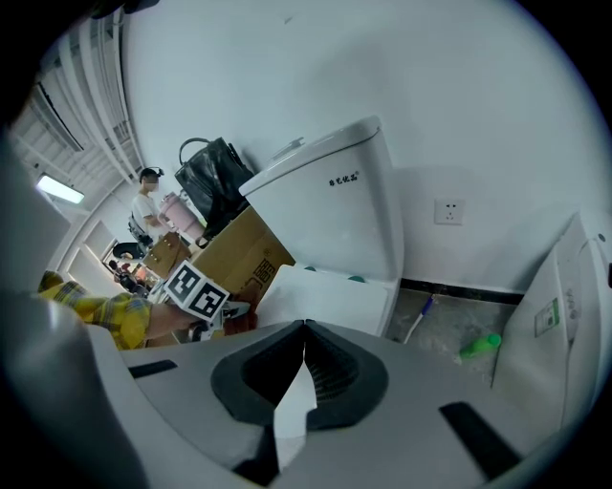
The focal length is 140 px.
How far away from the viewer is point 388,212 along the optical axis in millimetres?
211

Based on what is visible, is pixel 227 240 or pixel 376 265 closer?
pixel 376 265

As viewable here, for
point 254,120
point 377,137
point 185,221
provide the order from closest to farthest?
1. point 377,137
2. point 254,120
3. point 185,221

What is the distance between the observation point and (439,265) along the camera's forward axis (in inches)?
16.65

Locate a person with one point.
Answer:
(148,204)

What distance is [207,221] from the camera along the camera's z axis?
513 mm

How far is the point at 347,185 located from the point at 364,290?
216 millimetres

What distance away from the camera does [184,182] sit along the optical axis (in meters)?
0.426

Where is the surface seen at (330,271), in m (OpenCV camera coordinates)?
(0.070, 0.073, 0.425)

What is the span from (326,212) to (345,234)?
0.190 ft

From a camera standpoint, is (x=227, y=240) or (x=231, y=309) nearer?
(x=231, y=309)

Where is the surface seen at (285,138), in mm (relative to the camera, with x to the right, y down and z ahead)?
(-69, -349, 393)

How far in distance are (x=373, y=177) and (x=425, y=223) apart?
0.320 meters

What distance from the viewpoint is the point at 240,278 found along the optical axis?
49.5 cm

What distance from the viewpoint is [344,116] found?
26.9 centimetres

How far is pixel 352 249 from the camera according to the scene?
29.8cm

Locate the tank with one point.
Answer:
[334,211]

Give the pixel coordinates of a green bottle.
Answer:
(477, 346)

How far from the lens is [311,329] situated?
0.295 ft

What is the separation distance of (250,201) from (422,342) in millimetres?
806
